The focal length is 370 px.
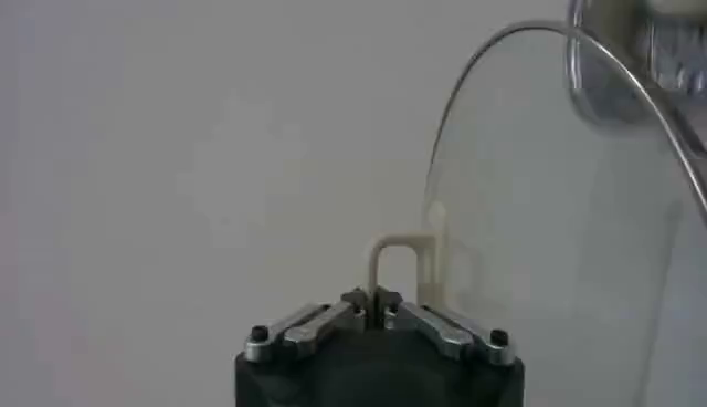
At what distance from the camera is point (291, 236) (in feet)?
1.477

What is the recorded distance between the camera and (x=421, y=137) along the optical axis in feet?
1.473

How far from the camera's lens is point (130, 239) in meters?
0.447

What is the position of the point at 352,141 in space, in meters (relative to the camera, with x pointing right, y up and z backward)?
(0.002, 0.077, -0.450)

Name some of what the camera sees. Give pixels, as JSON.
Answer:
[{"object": "cover", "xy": [552, 221]}]

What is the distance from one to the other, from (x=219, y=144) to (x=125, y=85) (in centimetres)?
14.3

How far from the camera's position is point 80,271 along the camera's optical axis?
1.468ft

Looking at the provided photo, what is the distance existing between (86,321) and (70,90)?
0.959 feet

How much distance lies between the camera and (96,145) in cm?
45.3

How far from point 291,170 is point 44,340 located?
37.4cm

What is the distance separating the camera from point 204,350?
456mm

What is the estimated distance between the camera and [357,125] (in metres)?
0.450

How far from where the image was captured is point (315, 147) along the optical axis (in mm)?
450

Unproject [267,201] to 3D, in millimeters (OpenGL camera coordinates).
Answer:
(-102, 3, -449)

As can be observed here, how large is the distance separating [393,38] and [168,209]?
1.151 ft
